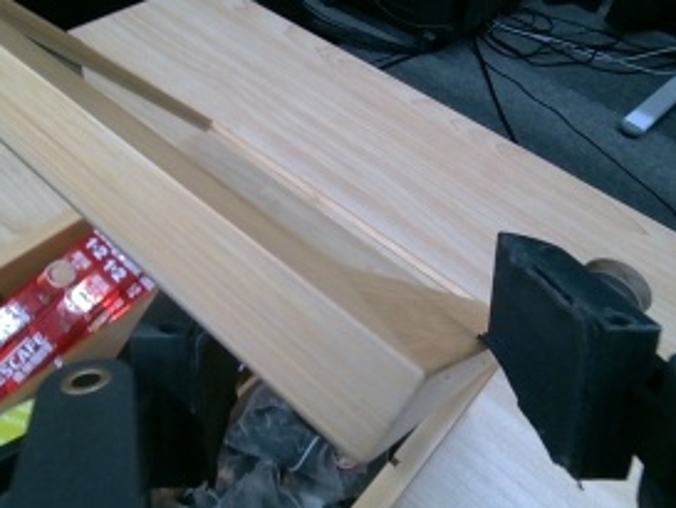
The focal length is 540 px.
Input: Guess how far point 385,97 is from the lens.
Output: approx. 50 centimetres
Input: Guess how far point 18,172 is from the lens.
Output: approx. 41 centimetres
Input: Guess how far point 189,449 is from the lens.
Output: approx. 8 centimetres
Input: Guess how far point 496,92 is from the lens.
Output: approx. 163 centimetres
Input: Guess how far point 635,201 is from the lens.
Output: approx. 139 centimetres
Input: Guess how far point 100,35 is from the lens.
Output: approx. 53 centimetres
